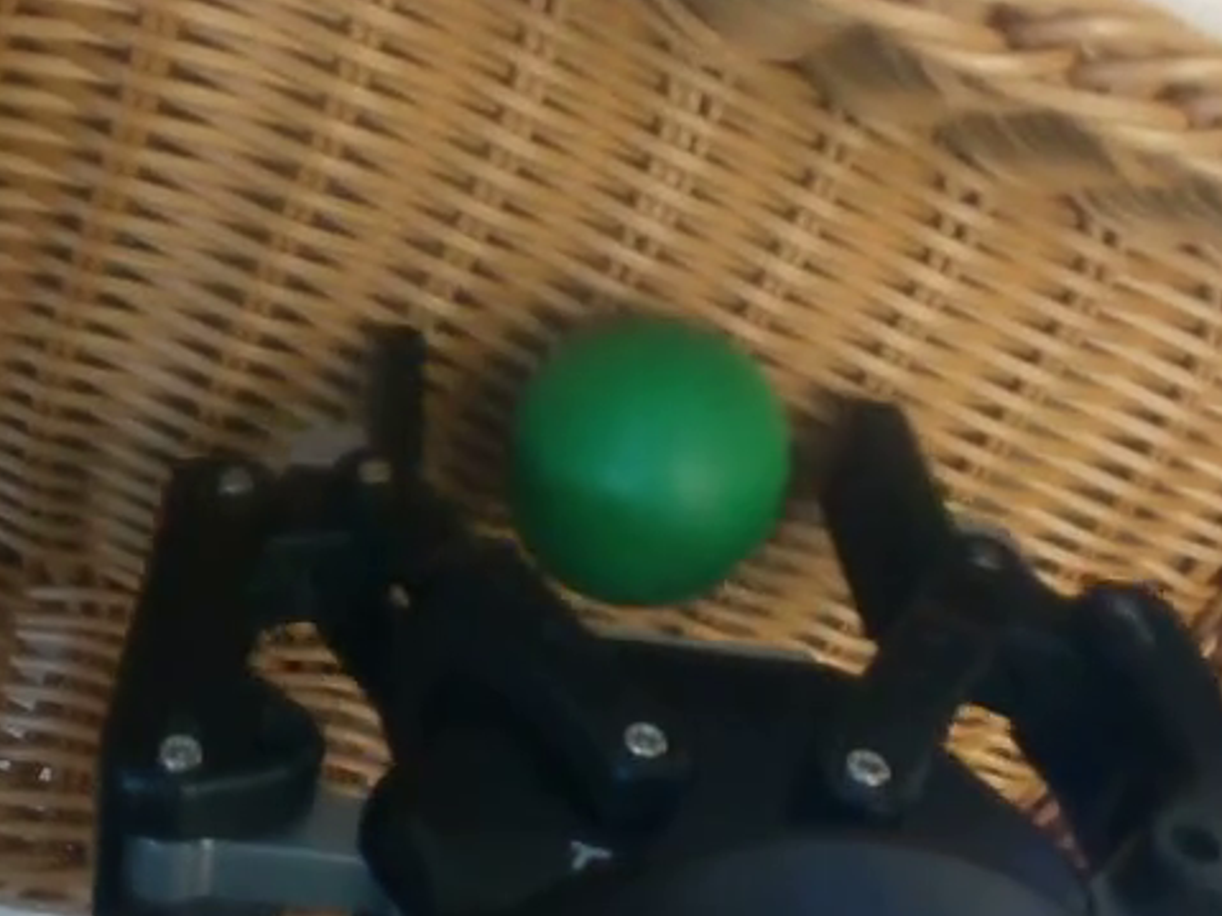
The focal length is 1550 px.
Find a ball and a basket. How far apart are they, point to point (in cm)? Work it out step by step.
Ball: pixel (654, 460), depth ≈ 22.5 cm
Basket: pixel (133, 218), depth ≈ 23.3 cm
Difference in the image plane ≈ 8.5 cm
Depth difference = 23.3 - 22.5 = 0.8 cm
Straight-line distance = √(difference in the image plane² + depth difference²) = √(8.5² + 0.8²) = 8.5 cm
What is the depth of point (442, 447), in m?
0.263
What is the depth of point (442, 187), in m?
0.232
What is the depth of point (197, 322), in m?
0.245
